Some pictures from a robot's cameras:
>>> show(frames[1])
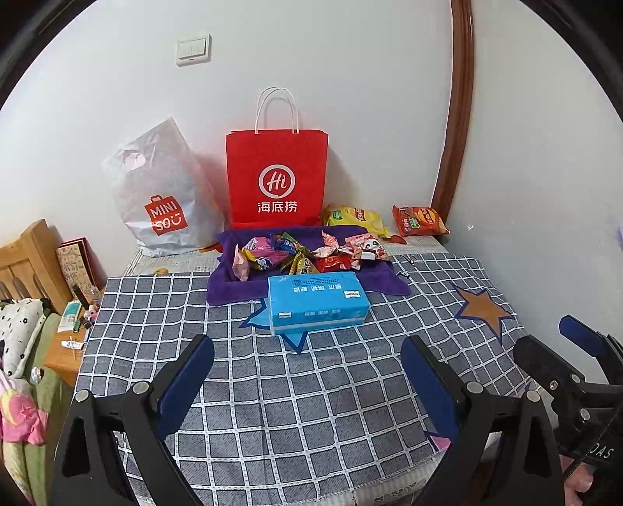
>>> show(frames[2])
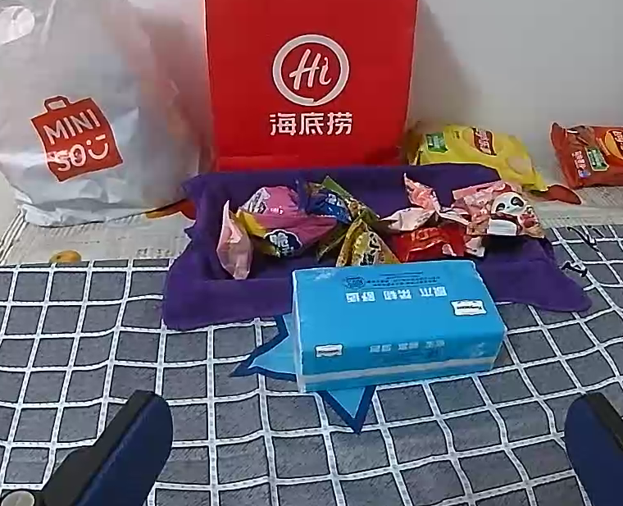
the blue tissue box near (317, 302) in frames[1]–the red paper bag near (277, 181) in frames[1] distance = 31.6cm
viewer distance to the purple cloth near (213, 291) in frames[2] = 42.4cm
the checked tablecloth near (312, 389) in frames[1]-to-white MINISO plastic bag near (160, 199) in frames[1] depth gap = 13.8cm
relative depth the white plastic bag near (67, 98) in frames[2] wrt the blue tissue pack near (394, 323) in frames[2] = 10.8cm
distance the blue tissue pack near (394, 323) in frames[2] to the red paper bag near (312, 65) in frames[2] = 31.6cm
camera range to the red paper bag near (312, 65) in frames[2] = 53.2cm
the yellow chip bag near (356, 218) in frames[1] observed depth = 65.7cm
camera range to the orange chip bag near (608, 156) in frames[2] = 65.5cm
